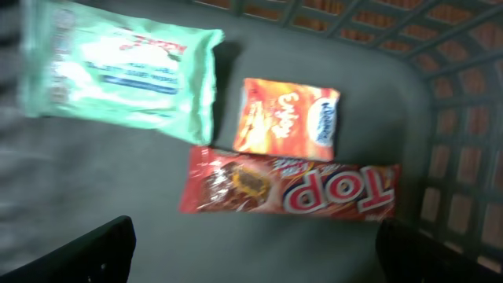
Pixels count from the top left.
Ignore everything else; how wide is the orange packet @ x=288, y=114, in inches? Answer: ~2.7 in
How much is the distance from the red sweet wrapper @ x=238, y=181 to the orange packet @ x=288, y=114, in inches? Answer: ~2.4 in
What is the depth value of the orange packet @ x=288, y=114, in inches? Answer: ~7.1 in
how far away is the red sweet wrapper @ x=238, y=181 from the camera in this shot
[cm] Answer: ~19.1 cm
